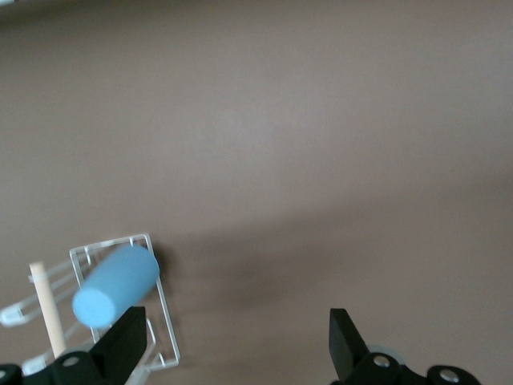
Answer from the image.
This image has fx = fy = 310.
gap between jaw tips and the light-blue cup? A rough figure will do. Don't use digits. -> Twenty-nine centimetres
